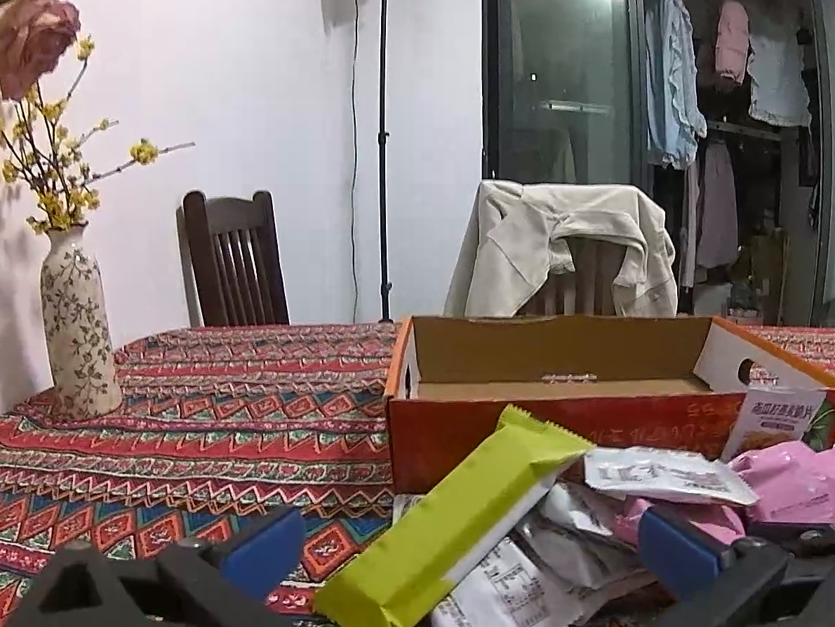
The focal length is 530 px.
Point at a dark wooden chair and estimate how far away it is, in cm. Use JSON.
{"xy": [236, 259], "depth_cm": 101.6}
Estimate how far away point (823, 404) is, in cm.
31.4
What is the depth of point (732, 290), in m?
3.707
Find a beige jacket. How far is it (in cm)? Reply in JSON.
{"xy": [561, 245], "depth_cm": 128.6}
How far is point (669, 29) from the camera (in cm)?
217.7
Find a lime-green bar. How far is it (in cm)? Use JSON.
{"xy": [450, 547], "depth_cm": 22.1}
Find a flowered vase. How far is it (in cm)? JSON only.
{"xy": [78, 342], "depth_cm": 40.3}
